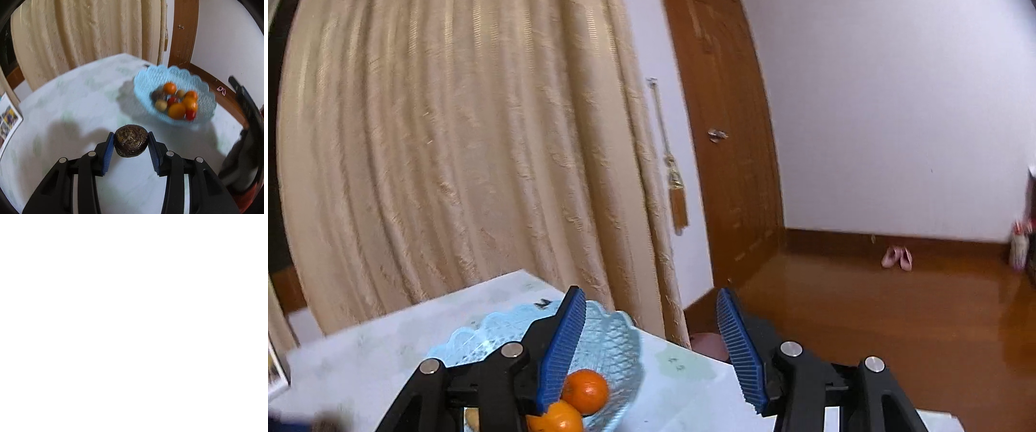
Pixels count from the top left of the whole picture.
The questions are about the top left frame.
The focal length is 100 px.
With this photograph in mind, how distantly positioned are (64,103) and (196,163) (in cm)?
34.0

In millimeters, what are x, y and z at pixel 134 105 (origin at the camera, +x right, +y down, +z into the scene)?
(9, -7, 255)

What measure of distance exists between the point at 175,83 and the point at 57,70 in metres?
0.597

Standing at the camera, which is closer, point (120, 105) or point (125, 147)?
point (125, 147)

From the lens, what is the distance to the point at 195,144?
177mm

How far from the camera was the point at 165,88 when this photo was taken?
0.261 m

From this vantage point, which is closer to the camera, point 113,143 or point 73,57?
point 113,143

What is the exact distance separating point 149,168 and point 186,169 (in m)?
0.112

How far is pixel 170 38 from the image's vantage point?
42.41 inches

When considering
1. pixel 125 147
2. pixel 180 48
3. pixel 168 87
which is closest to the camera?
pixel 125 147

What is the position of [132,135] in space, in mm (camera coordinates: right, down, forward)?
(1, 30, 108)

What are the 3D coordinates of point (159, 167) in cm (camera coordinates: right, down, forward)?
(2.2, 4.5, 6.6)

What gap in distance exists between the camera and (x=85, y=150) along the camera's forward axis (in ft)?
0.585

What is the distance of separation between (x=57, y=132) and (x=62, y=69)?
0.558 metres

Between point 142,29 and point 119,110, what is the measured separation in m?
0.822

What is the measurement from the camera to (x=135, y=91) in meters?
0.204

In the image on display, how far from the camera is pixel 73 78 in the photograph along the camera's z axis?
1.181 feet

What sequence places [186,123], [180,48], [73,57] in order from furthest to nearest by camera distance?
1. [180,48]
2. [73,57]
3. [186,123]

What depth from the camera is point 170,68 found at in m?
0.287

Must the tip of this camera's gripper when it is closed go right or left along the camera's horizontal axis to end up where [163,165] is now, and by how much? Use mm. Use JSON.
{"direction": "right", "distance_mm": 26}

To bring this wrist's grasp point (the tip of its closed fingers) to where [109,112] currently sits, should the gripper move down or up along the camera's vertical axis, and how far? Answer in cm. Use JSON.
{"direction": "up", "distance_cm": 2.6}

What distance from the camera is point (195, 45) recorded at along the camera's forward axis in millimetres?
1604

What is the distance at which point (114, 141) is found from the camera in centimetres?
11.1

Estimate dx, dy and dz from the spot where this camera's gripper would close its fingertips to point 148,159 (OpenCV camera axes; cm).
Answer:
(3.3, 5.9, 3.7)

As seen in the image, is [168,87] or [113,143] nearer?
[113,143]

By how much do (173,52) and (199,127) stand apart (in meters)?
1.550

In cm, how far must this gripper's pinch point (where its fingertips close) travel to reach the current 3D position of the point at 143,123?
9.4
